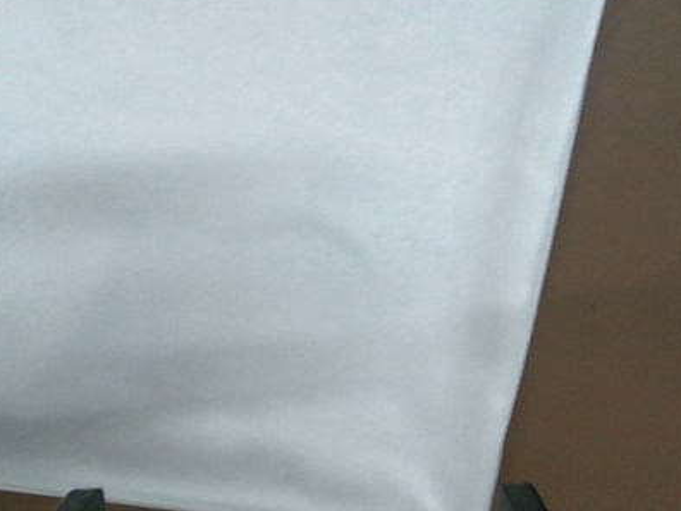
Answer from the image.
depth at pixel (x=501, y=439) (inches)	13.0
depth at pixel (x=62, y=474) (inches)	12.9
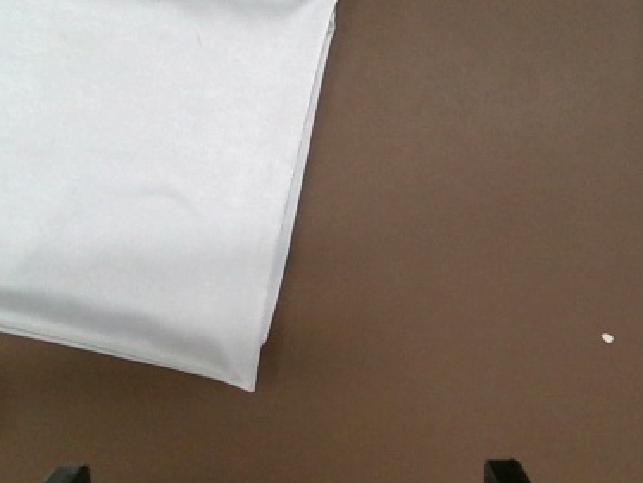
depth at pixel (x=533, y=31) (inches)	21.9
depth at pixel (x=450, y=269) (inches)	22.9
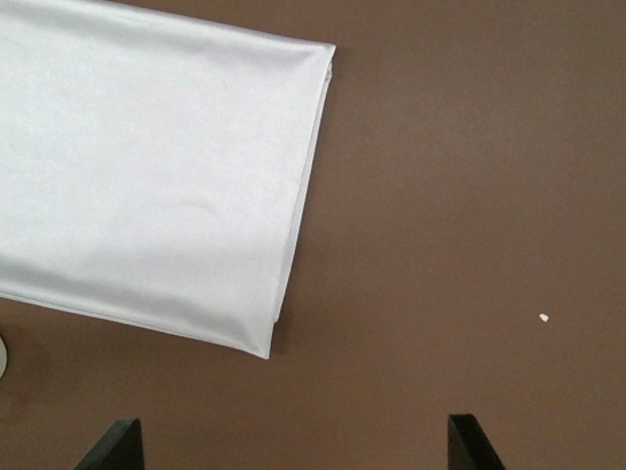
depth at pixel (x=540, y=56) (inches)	21.5
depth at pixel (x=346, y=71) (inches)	22.2
